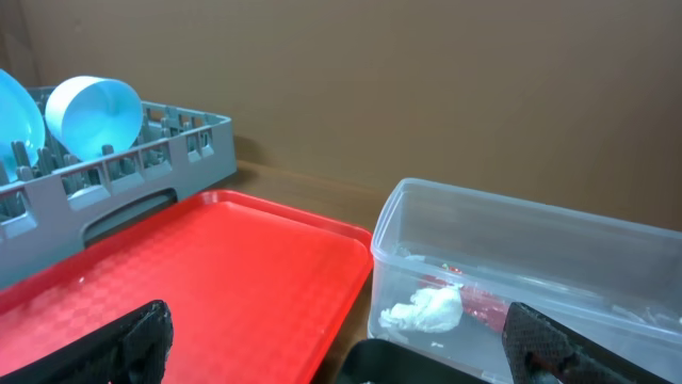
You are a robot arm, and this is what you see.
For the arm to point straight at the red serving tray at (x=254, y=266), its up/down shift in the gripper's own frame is 18 centimeters down.
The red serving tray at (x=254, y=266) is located 33 centimeters from the end effector's fingertips.
